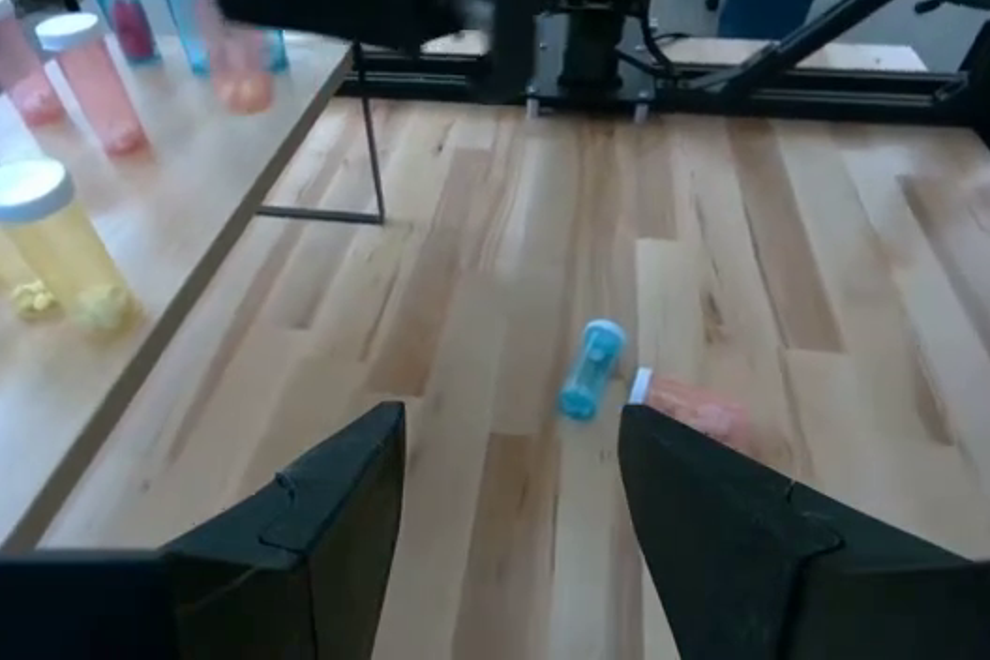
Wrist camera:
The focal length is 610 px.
How far is it, along the gripper's heading, from the fingertips to the smooth white cap at pixel 66,30? Answer in a sentence. Looking down the gripper's axis, the fingertips are behind the smooth white cap at pixel 66,30 by 204 mm.
sideways move needed to align with the smooth white cap at pixel 66,30? Answer in a sentence. Taken left-right from the claw, the smooth white cap at pixel 66,30 is located 193 mm left.
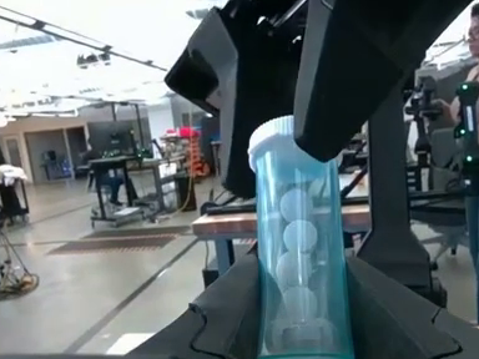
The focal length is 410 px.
sideways move needed to align with the pale blue medicine bottle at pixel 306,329? Answer in a sentence. Taken left-right from the claw, the pale blue medicine bottle is located 2 mm left.
